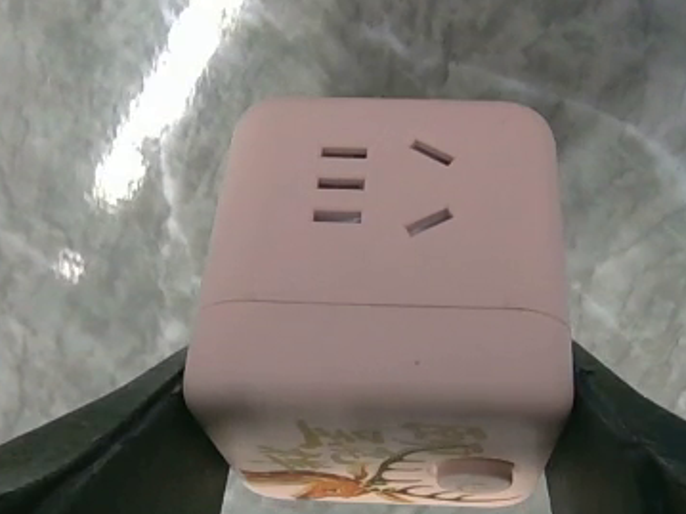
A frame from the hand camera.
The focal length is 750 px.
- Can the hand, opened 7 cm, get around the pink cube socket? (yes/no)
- yes
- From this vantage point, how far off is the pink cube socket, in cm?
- 11.0 cm
